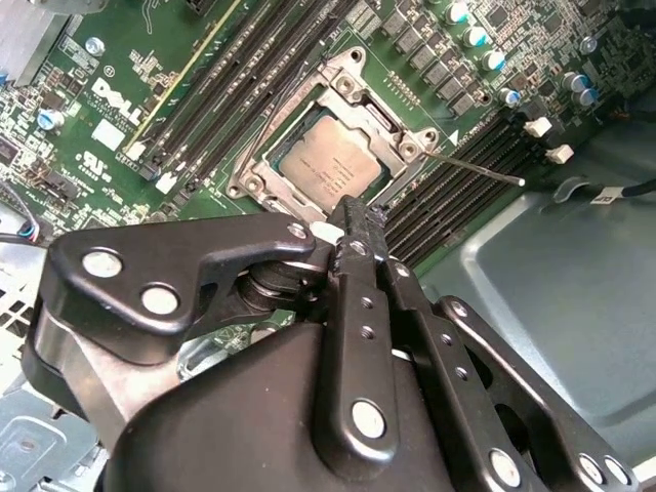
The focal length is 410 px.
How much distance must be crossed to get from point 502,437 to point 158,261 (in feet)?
0.233

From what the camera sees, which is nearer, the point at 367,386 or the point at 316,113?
the point at 367,386

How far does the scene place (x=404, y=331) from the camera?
4.00 inches

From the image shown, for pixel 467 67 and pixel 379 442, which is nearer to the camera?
pixel 379 442

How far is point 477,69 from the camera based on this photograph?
0.198 metres

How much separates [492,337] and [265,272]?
2.55 inches

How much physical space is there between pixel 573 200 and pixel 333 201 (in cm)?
12.3

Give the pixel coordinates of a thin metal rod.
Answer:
[482,169]

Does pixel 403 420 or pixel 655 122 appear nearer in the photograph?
pixel 403 420

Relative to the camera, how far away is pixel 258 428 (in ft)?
0.200

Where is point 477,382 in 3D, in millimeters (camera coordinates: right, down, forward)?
(31, 29, 84)

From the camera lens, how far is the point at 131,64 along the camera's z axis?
195 mm

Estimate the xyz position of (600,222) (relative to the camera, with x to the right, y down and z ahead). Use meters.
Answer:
(0.125, -0.010, 0.183)

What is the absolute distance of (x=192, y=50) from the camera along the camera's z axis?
192mm

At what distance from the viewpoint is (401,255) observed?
0.243 m

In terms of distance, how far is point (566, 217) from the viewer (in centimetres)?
20.1

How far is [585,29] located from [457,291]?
0.465 feet

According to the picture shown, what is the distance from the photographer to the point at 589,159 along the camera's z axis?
0.209 m
